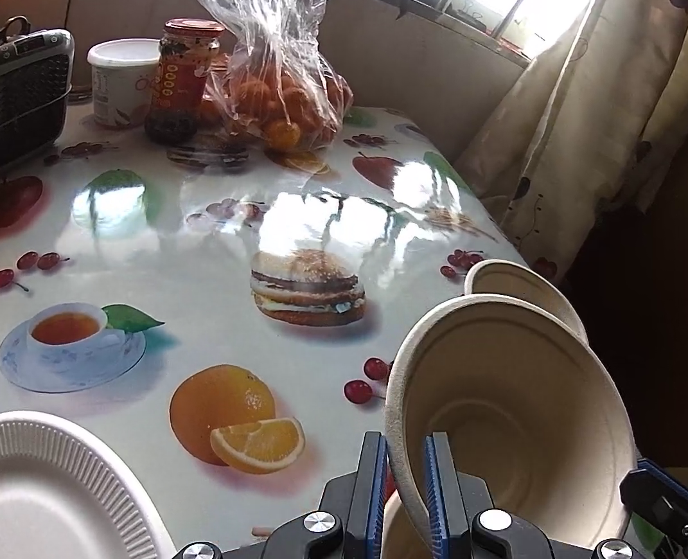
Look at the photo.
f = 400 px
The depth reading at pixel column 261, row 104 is 41 cm.
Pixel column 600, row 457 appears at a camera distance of 14 cm.
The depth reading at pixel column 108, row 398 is 19 cm.
